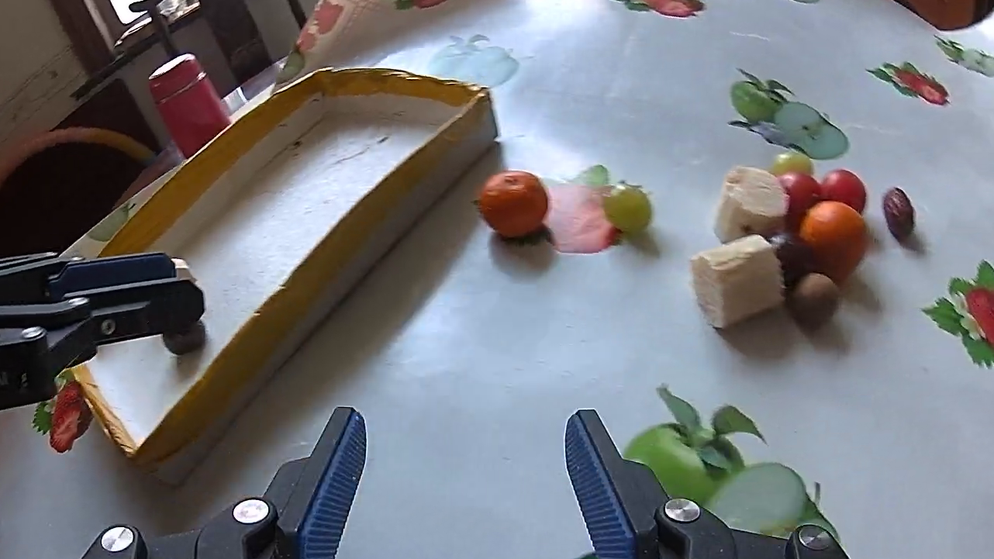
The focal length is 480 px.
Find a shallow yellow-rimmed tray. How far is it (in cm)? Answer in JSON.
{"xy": [326, 244], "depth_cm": 21.9}
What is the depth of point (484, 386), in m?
0.192
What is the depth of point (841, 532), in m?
0.109
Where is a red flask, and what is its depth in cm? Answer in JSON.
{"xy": [191, 105], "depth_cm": 42.4}
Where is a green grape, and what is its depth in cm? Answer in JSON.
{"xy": [629, 207], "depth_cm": 22.1}
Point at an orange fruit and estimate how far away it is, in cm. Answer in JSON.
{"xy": [512, 203], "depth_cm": 23.0}
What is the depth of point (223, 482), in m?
0.184
